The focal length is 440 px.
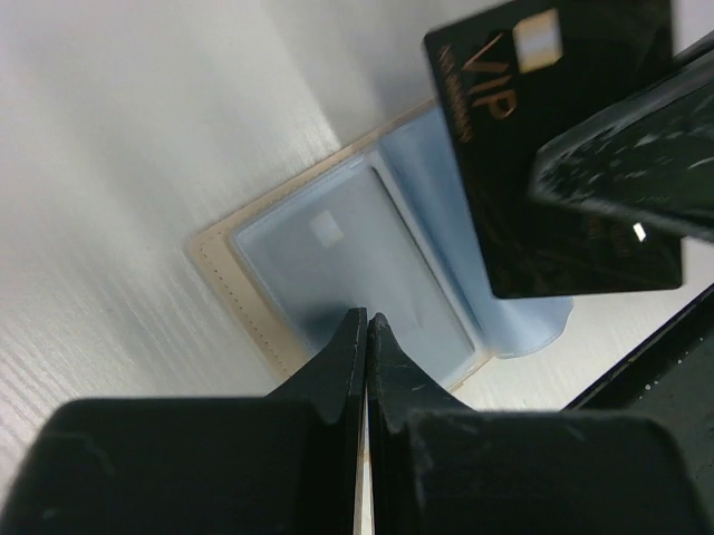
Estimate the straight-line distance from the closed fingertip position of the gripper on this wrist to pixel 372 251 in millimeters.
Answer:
28

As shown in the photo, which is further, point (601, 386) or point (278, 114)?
point (601, 386)

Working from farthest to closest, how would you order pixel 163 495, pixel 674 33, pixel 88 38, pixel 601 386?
1. pixel 601 386
2. pixel 88 38
3. pixel 674 33
4. pixel 163 495

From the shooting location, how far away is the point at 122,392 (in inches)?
5.53

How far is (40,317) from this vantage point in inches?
5.17

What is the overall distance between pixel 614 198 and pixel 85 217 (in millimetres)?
150

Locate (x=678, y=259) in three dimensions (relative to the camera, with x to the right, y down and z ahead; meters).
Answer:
(0.083, -0.002, 0.113)

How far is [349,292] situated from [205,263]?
0.051m

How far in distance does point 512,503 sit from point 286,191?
0.440 ft

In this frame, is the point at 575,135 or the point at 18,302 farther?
the point at 18,302

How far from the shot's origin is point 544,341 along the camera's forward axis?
7.13 inches

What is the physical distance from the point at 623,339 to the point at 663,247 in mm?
115

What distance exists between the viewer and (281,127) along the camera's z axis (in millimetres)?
149

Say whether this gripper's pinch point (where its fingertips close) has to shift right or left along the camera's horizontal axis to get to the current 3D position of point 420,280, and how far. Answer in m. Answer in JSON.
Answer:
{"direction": "right", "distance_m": 0.021}

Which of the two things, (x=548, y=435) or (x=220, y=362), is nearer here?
(x=548, y=435)

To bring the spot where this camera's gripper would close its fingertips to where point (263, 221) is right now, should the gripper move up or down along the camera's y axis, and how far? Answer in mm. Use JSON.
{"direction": "up", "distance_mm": 35}

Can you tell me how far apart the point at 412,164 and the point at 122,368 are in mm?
121

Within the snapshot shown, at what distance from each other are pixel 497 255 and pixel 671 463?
11.0 cm

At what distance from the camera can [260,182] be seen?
0.487ft

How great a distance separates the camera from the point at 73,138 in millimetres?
130

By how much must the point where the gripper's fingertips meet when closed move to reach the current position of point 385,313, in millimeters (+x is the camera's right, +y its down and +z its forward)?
(8, -2, 14)

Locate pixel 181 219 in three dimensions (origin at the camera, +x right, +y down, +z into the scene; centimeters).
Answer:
(-5.9, -1.6, 14.1)

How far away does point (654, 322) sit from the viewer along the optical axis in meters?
0.216

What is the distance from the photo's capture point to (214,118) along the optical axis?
0.466 ft

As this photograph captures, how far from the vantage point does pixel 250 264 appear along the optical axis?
0.149 m

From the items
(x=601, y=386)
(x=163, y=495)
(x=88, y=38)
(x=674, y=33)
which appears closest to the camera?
(x=163, y=495)

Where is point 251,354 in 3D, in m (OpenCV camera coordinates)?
(-0.039, 0.030, 0.153)
